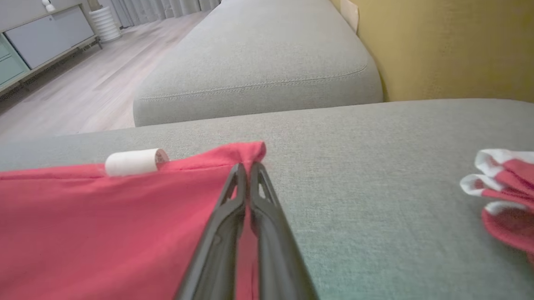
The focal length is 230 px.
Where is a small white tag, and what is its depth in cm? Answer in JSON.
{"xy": [134, 161], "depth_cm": 10.4}
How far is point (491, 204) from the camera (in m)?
0.12
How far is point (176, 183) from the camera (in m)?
0.10
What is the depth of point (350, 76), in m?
0.42
